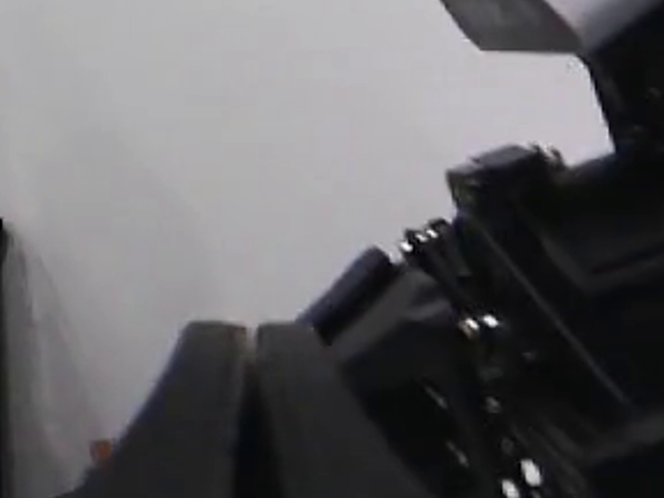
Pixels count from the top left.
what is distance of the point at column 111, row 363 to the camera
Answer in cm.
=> 133.0 centimeters
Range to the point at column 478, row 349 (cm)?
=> 23.1 centimeters
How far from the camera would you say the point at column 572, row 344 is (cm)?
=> 22.0 centimeters
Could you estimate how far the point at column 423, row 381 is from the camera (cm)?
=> 22.8 centimeters
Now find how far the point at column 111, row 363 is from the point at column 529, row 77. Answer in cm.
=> 67.8 centimeters
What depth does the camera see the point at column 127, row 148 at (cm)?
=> 118.1 centimeters
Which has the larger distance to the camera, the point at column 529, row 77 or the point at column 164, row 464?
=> The point at column 529, row 77
